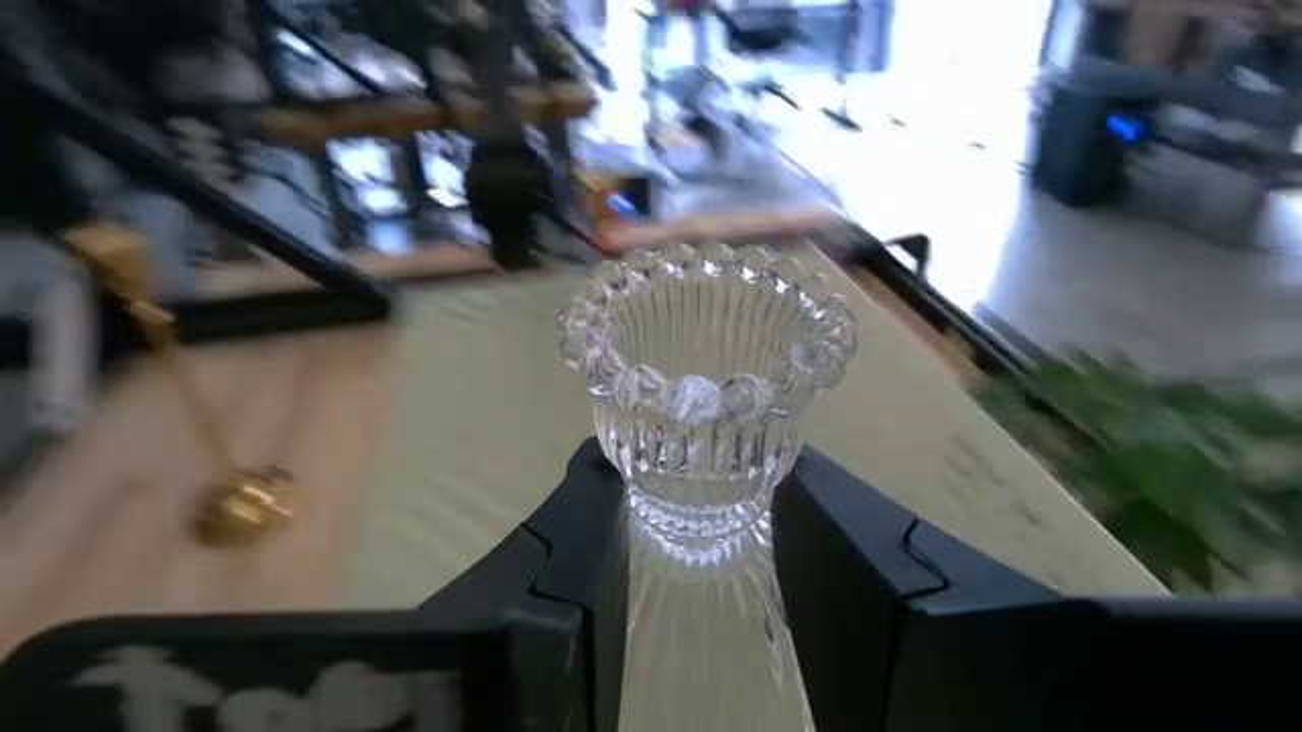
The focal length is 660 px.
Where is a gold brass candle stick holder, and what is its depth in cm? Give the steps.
Pixel: (247, 509)
Edge pixels: (121, 226), (257, 539)
Size in pixels = sqrt((257 - 121)^2 + (539 - 226)^2) = 341 px
Actual size: about 19.8 cm
Depth = focal length * actual size / size in pixels = 660 * 19.8 / 341 = 38.3 cm
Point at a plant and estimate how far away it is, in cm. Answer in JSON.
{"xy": [1172, 454], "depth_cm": 26.7}
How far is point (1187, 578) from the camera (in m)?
0.267
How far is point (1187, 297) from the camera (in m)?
2.286
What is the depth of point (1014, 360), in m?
0.512
